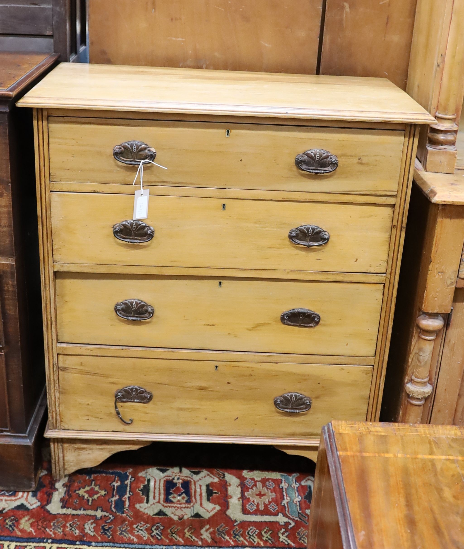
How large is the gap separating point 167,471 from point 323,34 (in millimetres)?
1566

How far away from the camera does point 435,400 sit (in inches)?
72.3

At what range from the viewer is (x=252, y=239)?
1.63 meters

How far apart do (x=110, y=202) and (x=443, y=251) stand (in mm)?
915

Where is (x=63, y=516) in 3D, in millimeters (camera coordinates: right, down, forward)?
(-506, 728, 1773)

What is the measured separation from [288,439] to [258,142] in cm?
93

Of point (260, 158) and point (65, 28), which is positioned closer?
point (260, 158)

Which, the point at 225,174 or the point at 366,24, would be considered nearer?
the point at 225,174

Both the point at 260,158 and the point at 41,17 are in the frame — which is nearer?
the point at 260,158

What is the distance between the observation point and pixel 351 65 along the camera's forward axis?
205 cm

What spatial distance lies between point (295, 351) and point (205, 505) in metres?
0.56

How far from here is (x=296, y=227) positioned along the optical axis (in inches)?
63.9

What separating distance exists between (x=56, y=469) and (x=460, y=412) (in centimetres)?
130

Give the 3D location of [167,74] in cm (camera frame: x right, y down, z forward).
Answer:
(-20, -63, 186)

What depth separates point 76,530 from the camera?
1.73 meters

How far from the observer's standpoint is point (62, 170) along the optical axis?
1.56 m

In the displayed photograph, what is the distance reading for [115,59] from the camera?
2.04 metres

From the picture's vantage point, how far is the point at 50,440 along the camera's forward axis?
1874 millimetres

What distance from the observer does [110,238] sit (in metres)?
1.63

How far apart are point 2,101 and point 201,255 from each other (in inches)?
25.2

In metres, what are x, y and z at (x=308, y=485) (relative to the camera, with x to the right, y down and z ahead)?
(0.25, 0.69, 1.94)
